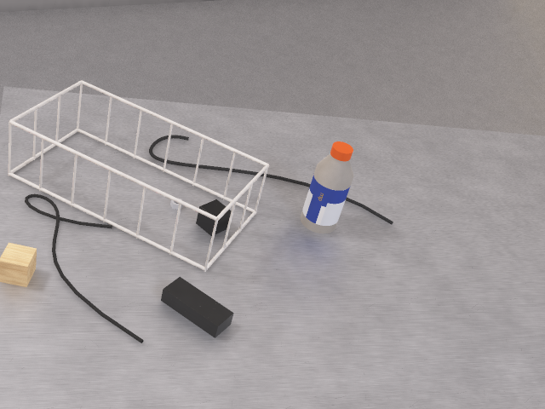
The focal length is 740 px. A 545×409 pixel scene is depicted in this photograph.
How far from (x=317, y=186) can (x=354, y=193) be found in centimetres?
15.8

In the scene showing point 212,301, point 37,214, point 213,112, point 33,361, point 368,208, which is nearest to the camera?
point 33,361

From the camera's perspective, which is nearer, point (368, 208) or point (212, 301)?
point (212, 301)

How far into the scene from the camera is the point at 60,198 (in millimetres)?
1007

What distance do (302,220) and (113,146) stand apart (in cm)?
31.2

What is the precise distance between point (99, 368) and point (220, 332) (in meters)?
0.151

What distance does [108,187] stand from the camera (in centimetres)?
96.1

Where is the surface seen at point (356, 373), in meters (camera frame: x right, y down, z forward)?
(0.100, 0.202, 0.881)

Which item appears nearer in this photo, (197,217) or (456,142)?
(197,217)

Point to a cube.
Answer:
(209, 222)

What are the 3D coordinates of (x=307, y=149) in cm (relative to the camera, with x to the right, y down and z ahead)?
(6.1, -9.4, 126.5)

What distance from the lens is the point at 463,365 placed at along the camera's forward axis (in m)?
0.932

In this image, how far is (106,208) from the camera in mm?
981

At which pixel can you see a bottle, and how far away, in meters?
[329,190], 1.039 meters

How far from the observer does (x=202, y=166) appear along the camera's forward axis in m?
1.145

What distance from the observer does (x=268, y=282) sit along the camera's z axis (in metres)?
0.974

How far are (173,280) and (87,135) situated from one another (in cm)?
33.2

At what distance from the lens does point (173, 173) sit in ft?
3.646

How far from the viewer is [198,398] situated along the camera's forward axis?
31.55 inches
